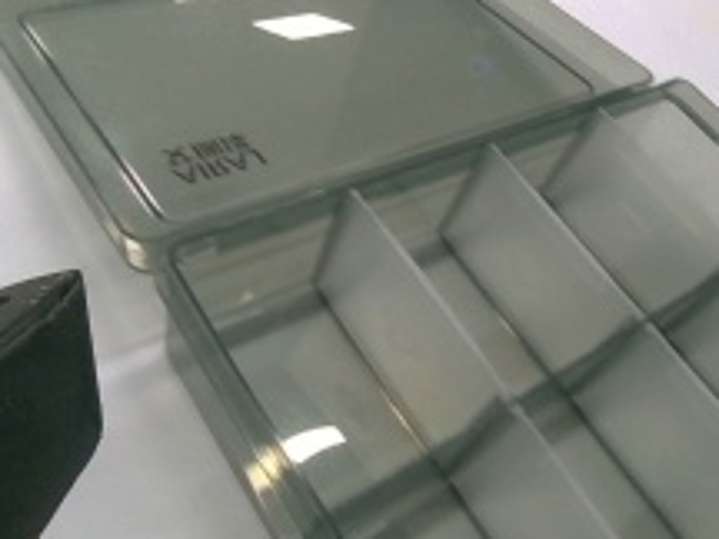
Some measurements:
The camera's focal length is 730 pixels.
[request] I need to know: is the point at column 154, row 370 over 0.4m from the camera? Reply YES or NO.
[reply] NO
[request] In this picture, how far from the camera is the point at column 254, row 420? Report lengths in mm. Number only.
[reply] 137
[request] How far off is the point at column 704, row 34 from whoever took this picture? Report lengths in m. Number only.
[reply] 0.363
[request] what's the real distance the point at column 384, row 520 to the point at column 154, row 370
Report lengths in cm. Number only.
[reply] 6.8
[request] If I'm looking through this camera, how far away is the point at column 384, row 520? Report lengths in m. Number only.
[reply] 0.173
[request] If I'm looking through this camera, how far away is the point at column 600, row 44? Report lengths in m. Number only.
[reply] 0.317
